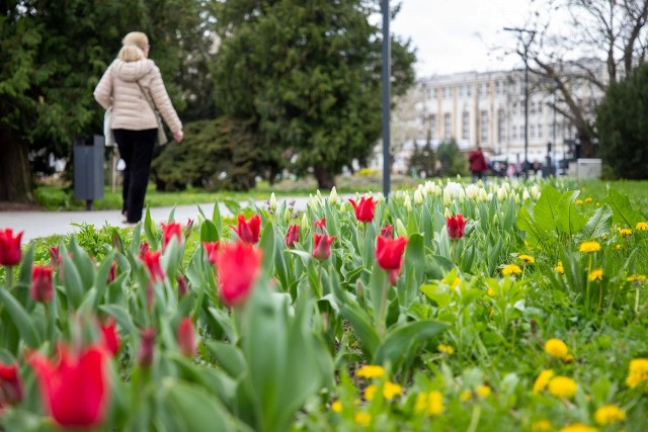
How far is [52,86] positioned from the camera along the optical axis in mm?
13242

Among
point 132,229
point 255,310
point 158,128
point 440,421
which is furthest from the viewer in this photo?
point 158,128

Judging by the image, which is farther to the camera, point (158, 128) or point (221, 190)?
point (221, 190)

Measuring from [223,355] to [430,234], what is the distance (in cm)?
225

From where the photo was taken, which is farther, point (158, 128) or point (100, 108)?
point (100, 108)

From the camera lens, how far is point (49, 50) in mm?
13312

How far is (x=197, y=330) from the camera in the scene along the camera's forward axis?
2602mm

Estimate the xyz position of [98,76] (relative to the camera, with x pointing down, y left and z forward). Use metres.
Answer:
(-2.43, 3.92, 13.45)

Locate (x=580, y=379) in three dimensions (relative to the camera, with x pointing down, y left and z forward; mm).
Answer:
(448, -701, 2113)

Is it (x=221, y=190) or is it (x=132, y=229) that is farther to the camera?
(x=221, y=190)

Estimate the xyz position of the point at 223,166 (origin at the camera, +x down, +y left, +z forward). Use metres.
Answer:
(-1.54, 3.14, 24.08)

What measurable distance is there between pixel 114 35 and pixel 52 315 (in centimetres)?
1229

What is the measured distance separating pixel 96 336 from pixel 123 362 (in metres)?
0.90

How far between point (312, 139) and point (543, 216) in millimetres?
19216

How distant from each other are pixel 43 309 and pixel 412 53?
80.3 feet

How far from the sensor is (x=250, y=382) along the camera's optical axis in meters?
1.53

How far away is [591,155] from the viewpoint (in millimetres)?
37062

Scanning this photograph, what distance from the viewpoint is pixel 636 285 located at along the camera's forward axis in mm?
2920

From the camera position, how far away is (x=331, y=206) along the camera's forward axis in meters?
4.80

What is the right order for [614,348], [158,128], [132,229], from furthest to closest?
[158,128], [132,229], [614,348]

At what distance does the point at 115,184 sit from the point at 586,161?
1824 cm

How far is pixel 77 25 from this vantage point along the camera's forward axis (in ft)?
43.3

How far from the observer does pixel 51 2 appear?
12.9 meters
